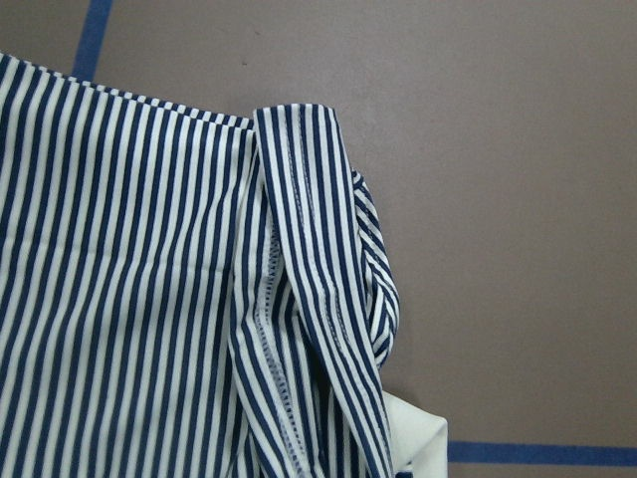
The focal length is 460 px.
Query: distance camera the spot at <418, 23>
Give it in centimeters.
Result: ~28.8 centimeters
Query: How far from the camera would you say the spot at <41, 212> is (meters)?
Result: ~0.195 meters
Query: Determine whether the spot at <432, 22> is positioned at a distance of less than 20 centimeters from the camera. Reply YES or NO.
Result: NO
